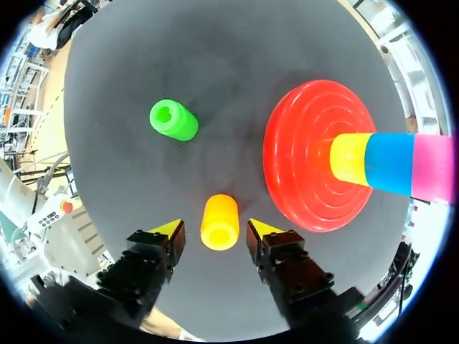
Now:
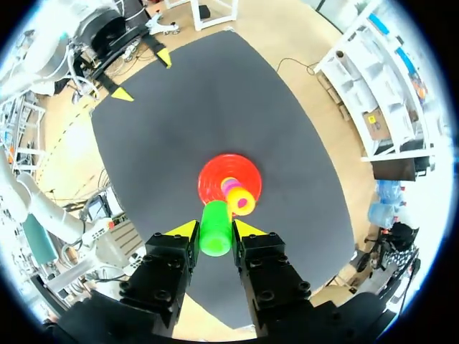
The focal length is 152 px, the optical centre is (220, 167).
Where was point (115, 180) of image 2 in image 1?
[70, 119]
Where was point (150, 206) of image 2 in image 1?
[117, 181]
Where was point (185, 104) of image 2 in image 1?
out of view
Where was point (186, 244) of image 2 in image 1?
on the gripper
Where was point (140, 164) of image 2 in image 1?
[116, 78]
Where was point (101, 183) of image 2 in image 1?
hidden
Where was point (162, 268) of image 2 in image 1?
on the gripper
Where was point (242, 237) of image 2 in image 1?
on the gripper
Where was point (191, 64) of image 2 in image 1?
out of view
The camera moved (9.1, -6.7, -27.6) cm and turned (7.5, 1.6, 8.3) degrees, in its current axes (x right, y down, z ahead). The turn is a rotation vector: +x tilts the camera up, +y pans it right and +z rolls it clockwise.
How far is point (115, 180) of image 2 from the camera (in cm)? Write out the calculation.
Same point in image 1: (70, 119)
Lens distortion: too large to triangulate
Depth by eye ≈ 42.2 cm
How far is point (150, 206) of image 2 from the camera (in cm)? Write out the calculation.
Same point in image 1: (117, 181)
Lens distortion: too large to triangulate
Depth by eye ≈ 41.8 cm
